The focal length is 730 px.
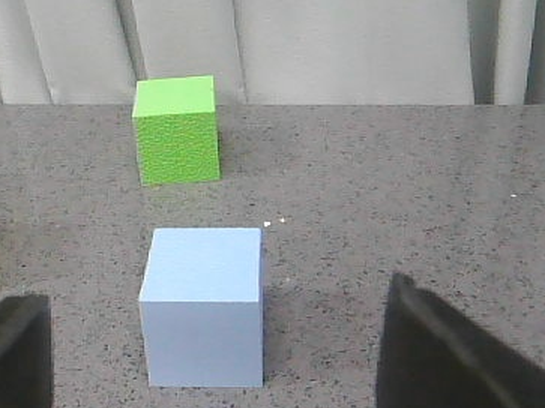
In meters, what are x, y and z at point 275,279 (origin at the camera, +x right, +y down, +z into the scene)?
(0.002, 0.047, 0.464)

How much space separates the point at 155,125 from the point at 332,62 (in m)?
0.194

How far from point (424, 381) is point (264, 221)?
1.358 ft

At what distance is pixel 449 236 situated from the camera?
1.630 feet

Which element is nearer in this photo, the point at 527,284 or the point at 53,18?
the point at 527,284

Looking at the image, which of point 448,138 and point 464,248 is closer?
point 464,248

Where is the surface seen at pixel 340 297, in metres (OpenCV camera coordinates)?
(0.040, 0.056, 0.449)

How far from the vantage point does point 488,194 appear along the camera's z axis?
536 millimetres

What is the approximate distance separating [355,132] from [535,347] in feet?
0.820

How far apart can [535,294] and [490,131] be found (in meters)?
0.197

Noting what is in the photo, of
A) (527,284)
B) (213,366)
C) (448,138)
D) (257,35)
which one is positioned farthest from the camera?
(257,35)

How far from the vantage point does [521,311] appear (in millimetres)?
439

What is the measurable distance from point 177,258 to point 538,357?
0.649 feet

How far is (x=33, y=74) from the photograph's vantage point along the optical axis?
66.3 centimetres

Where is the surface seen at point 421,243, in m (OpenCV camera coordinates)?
(0.096, 0.026, 0.492)

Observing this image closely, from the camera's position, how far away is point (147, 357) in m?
0.382

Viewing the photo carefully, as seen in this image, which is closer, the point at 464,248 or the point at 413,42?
the point at 464,248

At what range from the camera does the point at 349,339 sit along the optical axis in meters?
0.422

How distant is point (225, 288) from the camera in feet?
1.198

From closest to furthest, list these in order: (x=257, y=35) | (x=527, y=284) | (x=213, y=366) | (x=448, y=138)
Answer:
(x=213, y=366)
(x=527, y=284)
(x=448, y=138)
(x=257, y=35)

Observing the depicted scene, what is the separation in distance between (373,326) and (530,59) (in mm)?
343

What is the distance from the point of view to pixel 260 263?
0.384 metres

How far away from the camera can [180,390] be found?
39.2cm
